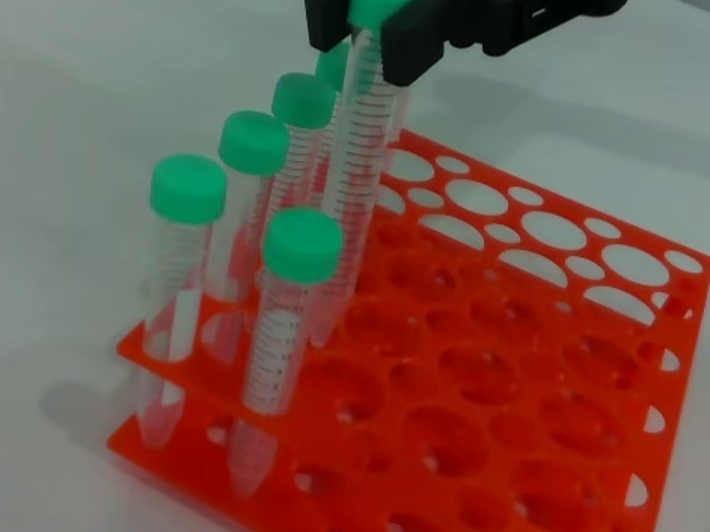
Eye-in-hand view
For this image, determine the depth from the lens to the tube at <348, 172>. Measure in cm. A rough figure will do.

31 cm.

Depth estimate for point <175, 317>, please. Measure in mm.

275 mm.

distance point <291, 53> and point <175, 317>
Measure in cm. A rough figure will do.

36 cm.

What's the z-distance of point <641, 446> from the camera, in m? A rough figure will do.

0.32 m.

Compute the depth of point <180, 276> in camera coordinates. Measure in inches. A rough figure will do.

11 in.

